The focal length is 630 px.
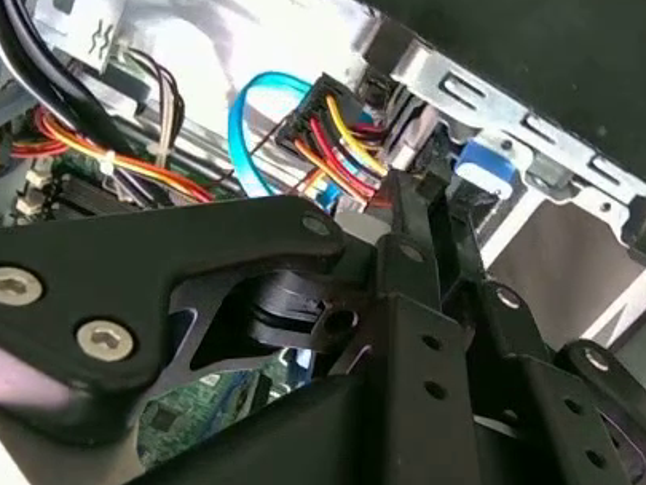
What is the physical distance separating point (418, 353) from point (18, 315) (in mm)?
49

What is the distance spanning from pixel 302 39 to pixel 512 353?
255mm

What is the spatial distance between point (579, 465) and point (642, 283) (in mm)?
121

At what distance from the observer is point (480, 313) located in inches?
4.68

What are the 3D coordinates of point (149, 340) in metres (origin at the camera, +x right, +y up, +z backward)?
(-0.020, -0.011, -0.075)

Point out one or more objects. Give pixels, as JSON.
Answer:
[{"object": "blue data cable", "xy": [236, 145]}]

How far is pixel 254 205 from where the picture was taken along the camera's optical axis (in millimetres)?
110

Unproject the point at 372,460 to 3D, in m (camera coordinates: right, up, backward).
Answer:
(0.006, -0.025, -0.071)

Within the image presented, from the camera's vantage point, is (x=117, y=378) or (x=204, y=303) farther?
(x=204, y=303)

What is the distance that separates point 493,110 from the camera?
16.0 centimetres

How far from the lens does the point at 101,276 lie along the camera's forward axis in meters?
0.080

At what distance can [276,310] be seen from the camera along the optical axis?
0.367ft

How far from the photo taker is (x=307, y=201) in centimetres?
11.9

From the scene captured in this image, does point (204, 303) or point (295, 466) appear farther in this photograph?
point (204, 303)

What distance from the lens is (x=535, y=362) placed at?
9.8cm

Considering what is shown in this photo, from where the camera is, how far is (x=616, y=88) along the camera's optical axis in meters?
0.148

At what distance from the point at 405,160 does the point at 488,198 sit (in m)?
0.028

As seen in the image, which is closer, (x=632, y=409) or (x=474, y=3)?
(x=632, y=409)
